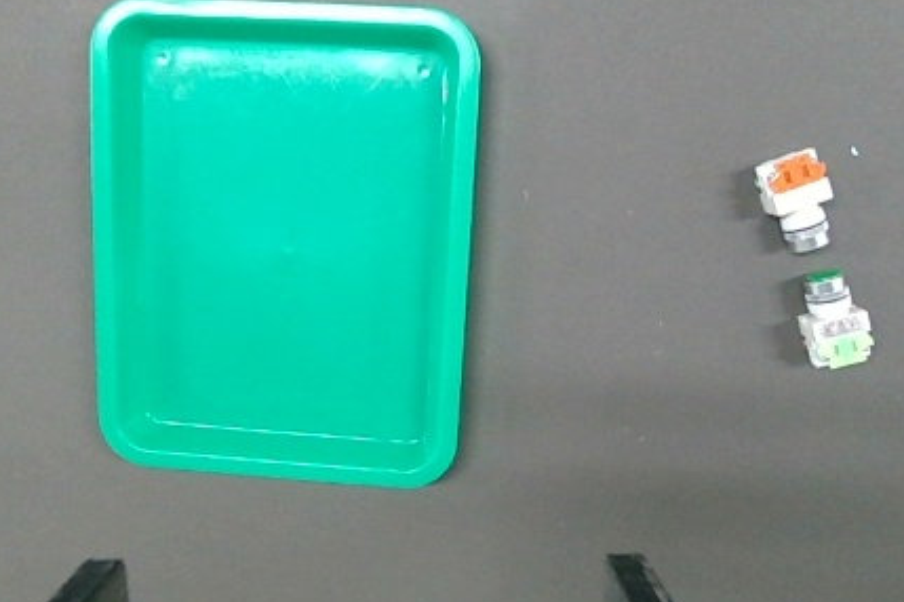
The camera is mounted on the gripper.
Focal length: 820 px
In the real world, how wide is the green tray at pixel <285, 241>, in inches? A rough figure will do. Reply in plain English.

From the image, the width of the green tray at pixel <285, 241> is estimated at 11in.

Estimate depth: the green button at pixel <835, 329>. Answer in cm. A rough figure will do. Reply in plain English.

The distance from the camera to the green button at pixel <835, 329> is 55cm.

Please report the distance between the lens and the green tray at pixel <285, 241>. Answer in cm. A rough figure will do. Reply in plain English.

Looking through the camera, the green tray at pixel <285, 241> is about 59cm away.

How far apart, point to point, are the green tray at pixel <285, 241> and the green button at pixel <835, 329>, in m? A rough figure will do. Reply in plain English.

The vector from the green tray at pixel <285, 241> to the green button at pixel <835, 329> has a length of 0.39m.

